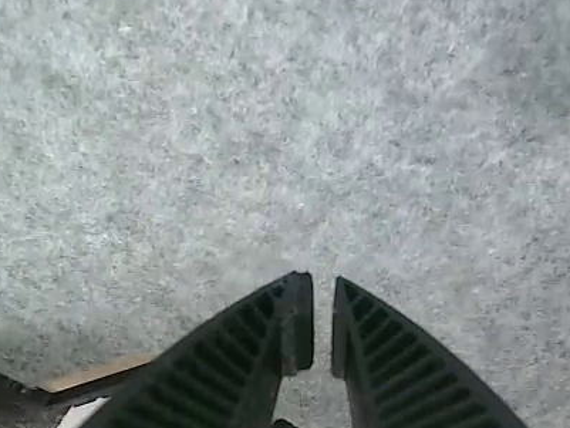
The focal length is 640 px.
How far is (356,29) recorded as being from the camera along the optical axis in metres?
0.173

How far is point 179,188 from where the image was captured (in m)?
0.210

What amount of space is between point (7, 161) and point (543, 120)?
0.166 m

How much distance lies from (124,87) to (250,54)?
4.0 centimetres

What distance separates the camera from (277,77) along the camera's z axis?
0.606 ft

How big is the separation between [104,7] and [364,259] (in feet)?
0.361

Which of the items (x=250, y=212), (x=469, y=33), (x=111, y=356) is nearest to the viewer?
(x=469, y=33)

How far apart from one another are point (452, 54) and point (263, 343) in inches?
4.03

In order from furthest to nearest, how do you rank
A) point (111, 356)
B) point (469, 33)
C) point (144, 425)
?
1. point (111, 356)
2. point (469, 33)
3. point (144, 425)

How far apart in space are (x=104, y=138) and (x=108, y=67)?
2.4cm

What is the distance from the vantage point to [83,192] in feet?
0.712

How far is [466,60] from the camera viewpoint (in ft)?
0.568

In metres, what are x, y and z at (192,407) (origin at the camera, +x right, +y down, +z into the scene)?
(-0.013, 0.028, 0.096)

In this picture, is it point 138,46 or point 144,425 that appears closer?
point 144,425

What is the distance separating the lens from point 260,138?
7.73 inches

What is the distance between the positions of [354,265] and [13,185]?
11.4cm

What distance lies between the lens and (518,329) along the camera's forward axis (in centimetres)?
22.2

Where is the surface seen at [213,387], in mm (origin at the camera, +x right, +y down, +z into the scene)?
(-11, 27, 102)

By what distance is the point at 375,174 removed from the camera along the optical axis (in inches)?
7.76

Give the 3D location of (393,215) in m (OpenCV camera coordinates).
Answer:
(0.035, 0.001, 0.204)

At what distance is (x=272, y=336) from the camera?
116 mm

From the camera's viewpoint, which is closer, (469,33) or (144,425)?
(144,425)

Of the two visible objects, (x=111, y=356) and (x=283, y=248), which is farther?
(x=111, y=356)
